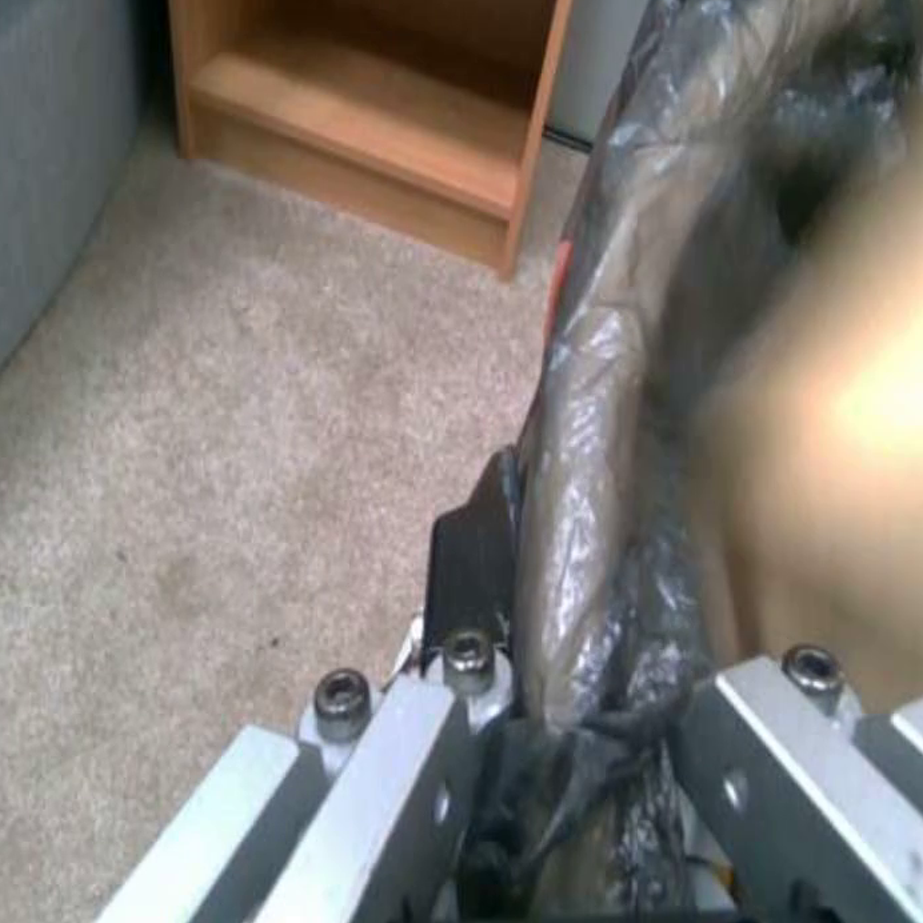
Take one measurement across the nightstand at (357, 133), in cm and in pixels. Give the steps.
Physical size ≈ 39.8 cm
Endpoints: (179, 133), (542, 133)
Size in the image = 542 - 179 = 363 px
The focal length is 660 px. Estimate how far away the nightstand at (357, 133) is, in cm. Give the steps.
Distance from the camera = focal length × physical size / size in the image = 660 × 39.8 / 363 = 72.4 cm
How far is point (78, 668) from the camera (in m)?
0.419
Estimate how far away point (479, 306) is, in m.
0.699
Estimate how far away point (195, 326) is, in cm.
59.8
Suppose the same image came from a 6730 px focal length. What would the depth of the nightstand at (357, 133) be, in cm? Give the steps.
Distance from the camera = focal length × physical size / size in the image = 6730 × 39.8 / 363 = 737.9 cm
